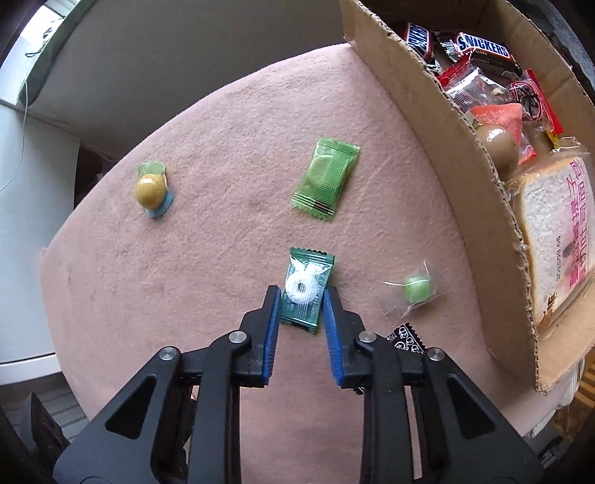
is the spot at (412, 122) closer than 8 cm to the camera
No.
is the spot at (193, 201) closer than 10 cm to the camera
No.
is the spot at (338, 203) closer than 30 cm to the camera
Yes.
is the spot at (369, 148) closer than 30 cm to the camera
Yes.
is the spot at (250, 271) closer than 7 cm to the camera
No.
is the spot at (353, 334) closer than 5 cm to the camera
No.
